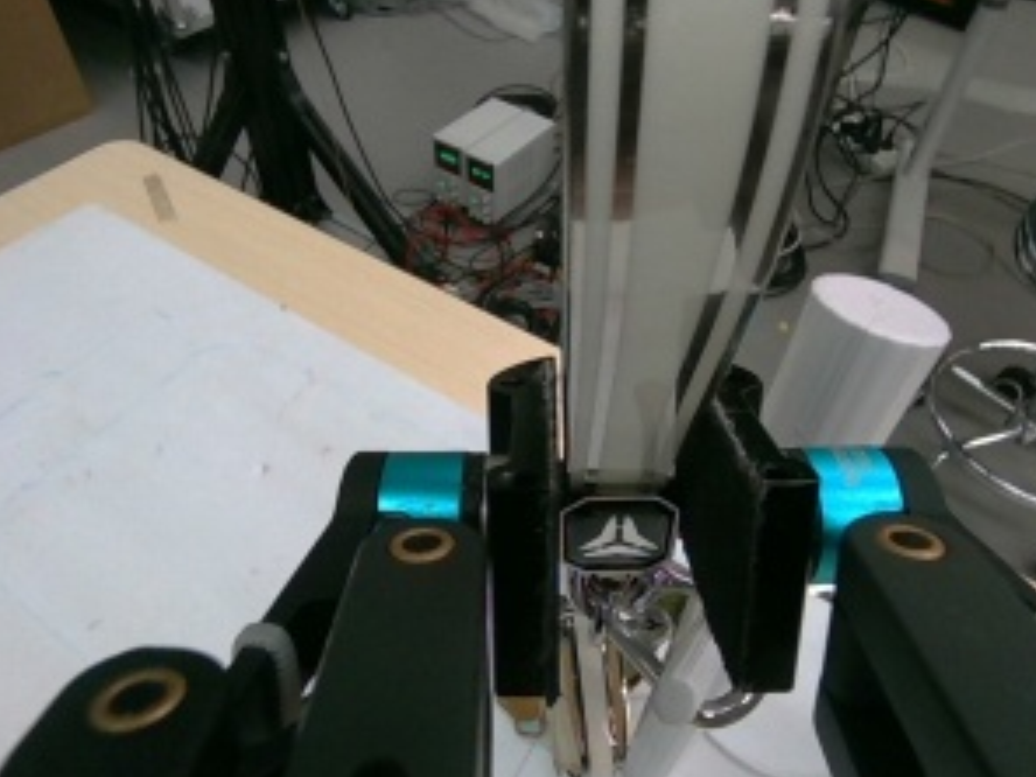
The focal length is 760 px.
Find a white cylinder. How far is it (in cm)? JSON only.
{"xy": [869, 337], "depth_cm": 10.3}
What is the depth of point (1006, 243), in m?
1.56
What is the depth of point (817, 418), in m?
0.11
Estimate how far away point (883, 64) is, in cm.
187.0
